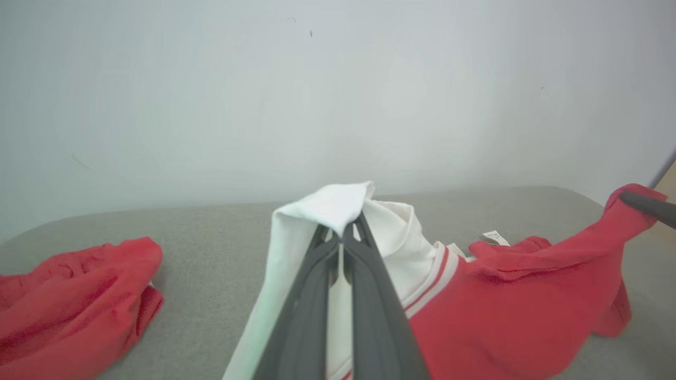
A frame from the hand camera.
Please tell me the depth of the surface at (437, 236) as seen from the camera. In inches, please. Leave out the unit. 15.7
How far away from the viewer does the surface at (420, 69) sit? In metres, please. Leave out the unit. 0.516
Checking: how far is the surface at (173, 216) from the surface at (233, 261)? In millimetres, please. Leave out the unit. 152
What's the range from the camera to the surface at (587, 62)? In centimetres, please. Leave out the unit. 60.3
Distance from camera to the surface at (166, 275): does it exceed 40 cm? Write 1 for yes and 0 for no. 0
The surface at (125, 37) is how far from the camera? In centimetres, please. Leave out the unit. 37.8
